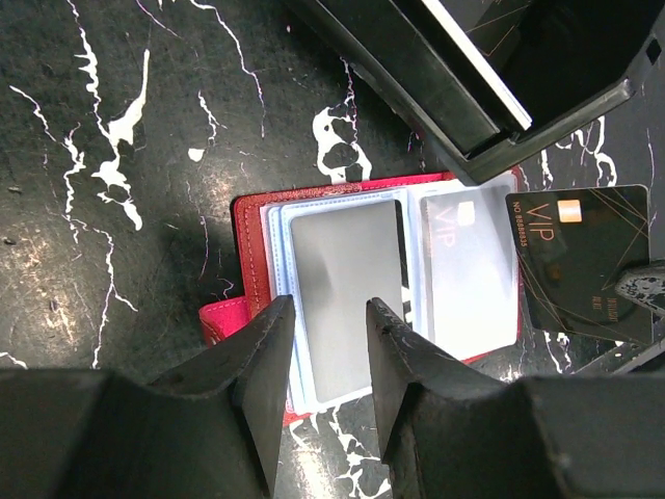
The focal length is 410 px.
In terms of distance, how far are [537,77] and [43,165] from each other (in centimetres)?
19.7

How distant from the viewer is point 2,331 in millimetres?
140

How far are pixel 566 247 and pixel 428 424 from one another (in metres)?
0.16

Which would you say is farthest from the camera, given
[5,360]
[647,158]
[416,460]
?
[647,158]

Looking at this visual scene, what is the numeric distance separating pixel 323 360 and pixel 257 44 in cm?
13.5

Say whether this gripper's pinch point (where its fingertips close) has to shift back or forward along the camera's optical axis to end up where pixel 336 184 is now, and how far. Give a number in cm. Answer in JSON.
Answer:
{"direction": "forward", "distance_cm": 3.4}

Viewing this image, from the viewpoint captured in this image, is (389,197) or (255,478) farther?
(389,197)

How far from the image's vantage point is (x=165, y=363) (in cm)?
16.4

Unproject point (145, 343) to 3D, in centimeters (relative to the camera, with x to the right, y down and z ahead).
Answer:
(-7.5, 3.6, 16.0)

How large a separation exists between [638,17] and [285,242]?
0.15 meters

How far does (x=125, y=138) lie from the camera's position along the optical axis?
146 mm

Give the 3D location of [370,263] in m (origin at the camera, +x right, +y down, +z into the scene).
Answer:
(0.016, 0.005, 0.183)

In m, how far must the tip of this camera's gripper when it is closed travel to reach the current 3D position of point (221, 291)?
0.05

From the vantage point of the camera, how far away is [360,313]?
18.5 cm

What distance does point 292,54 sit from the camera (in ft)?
0.55

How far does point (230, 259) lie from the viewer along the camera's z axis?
16.9 centimetres

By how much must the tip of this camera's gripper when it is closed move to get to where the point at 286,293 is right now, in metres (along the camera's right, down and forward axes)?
(-0.018, -0.002, 0.020)

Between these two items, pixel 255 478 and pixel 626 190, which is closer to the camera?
pixel 255 478

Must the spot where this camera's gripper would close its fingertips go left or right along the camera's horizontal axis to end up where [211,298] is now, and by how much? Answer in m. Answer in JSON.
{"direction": "left", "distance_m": 0.049}

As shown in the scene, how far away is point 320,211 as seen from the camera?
0.558ft

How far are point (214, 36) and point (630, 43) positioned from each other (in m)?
0.15

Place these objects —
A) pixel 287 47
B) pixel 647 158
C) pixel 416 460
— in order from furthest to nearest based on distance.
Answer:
pixel 647 158 → pixel 287 47 → pixel 416 460

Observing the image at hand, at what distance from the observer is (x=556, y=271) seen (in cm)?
19.5

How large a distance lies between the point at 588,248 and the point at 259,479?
0.17 m

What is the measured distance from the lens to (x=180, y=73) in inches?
5.92

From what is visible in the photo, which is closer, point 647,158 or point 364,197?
point 364,197

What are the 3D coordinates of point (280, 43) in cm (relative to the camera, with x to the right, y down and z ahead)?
(-2.2, -8.5, 16.4)
